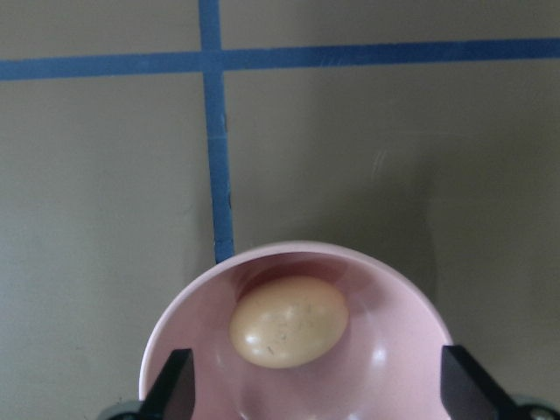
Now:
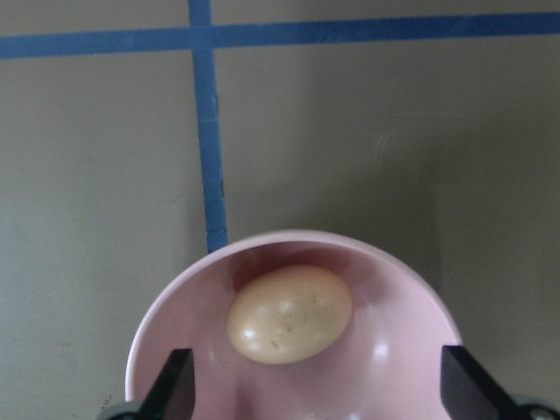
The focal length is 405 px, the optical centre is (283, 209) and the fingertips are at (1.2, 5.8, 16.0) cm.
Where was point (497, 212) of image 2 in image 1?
[489, 223]
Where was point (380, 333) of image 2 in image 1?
[378, 339]
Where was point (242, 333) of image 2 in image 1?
[245, 339]
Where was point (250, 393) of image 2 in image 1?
[255, 396]
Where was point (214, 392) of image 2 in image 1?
[221, 394]
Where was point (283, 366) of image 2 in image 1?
[285, 370]
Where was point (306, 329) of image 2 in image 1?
[303, 336]
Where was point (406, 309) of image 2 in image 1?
[403, 316]
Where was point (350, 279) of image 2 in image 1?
[348, 287]
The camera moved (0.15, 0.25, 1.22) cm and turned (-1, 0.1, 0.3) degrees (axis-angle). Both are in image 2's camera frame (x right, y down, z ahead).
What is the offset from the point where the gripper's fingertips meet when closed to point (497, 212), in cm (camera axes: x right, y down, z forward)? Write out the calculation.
Match in image 1: (489, 223)
Lens distortion: small
With the camera's turn undone = (489, 223) rotated by (1, -0.1, -0.3) degrees = (488, 215)
Parallax in x = 488 - 497 = -9 px, too small to triangulate
Depth by eye ~ 20.6 cm
Right of the camera = (x - centre x) * depth / focal length = (497 - 283) * 20.6 / 405 = 10.9 cm
Down from the camera = (y - centre y) * depth / focal length = (212 - 209) * 20.6 / 405 = 0.2 cm
Offset = (right, down, depth) - fingertips = (10.9, 0.2, 20.6) - (1.2, 5.8, 16.0) = (9.7, -5.6, 4.6) cm
Would closing now pinch that exact spot? no
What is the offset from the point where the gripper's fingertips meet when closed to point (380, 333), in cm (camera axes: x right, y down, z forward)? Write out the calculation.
Match in image 1: (378, 339)
Lens distortion: small
With the camera's turn undone = (378, 339) rotated by (1, -0.1, -0.3) degrees = (377, 331)
Parallax in x = 377 - 380 = -3 px, too small to triangulate
Depth by eye ~ 20.0 cm
Right of the camera = (x - centre x) * depth / focal length = (380 - 283) * 20.0 / 405 = 4.8 cm
Down from the camera = (y - centre y) * depth / focal length = (333 - 209) * 20.0 / 405 = 6.1 cm
Offset = (right, down, depth) - fingertips = (4.8, 6.1, 20.0) - (1.2, 5.8, 16.0) = (3.6, 0.3, 4.0) cm
Would closing now pinch that exact spot? no
